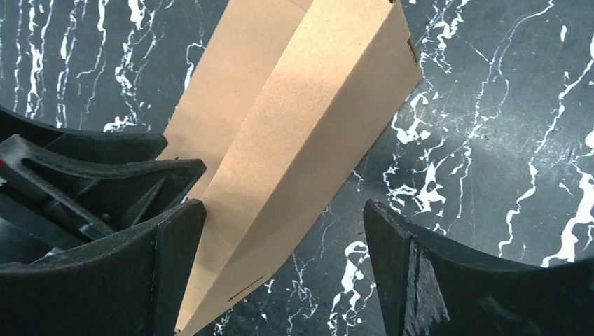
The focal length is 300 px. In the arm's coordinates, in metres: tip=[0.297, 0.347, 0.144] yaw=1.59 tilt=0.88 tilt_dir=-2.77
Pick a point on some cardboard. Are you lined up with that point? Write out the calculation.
Cardboard: pixel (283, 115)
Where the gripper would land if lowered straight down: (313, 194)
Offset right in the image ≈ 0.006 m, after correcting for the viewing angle (in raw pixels, the point is left of the landing spot)
Offset up in the image ≈ 0.044 m
Image right, in the arm's axes = (cos(yaw), sin(yaw)) = (cos(1.59), sin(1.59)) = (-0.019, 1.000)
Image up, in the arm's axes = (-sin(yaw), cos(yaw)) = (-1.000, -0.019)
Move = offset right × image right + offset up × image up = 0.006 × (-0.019, 1.000) + 0.044 × (-1.000, -0.019) = (-0.044, 0.005) m
Target = tip + move = (0.297, 0.347) + (-0.044, 0.005) = (0.253, 0.352) m
Distance to move = √((-0.044)² + 0.005²) = 0.044 m
Lined up (within 0.02 m)? 0.044 ≥ 0.02, so no
